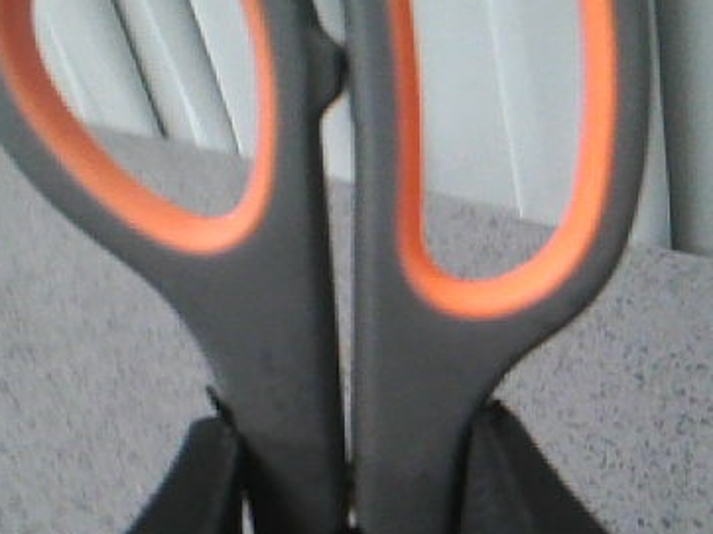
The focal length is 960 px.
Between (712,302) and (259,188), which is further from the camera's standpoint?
(712,302)

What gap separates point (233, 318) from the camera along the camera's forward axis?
11.9 cm

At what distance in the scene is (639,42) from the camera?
0.113m

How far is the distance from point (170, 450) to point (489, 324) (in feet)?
1.010

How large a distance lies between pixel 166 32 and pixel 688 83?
12.19 inches

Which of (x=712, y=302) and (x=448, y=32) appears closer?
(x=712, y=302)

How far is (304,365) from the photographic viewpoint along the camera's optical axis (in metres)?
0.119

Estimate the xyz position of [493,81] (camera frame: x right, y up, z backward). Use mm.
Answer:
(69, 93, -480)

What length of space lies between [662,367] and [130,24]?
0.403m

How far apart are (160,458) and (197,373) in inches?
1.93

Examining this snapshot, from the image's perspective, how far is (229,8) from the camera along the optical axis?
1.754 feet

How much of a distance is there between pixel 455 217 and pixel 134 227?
391 millimetres

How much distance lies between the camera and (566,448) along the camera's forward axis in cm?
35.8

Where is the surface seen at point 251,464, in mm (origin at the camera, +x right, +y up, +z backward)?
(-11, -21, -104)

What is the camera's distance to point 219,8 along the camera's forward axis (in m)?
0.539

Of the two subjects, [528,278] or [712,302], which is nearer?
[528,278]

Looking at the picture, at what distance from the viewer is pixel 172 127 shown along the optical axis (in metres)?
0.645

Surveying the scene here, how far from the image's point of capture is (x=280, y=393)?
119 millimetres

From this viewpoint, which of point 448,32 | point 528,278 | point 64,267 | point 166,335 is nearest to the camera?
point 528,278

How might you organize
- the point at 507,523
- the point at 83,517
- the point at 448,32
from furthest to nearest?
the point at 448,32 > the point at 83,517 > the point at 507,523

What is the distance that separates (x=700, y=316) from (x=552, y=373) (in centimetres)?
6.9

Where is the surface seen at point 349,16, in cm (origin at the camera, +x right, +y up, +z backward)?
(-0.1, 3.0, -11.4)

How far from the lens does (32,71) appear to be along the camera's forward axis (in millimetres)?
110
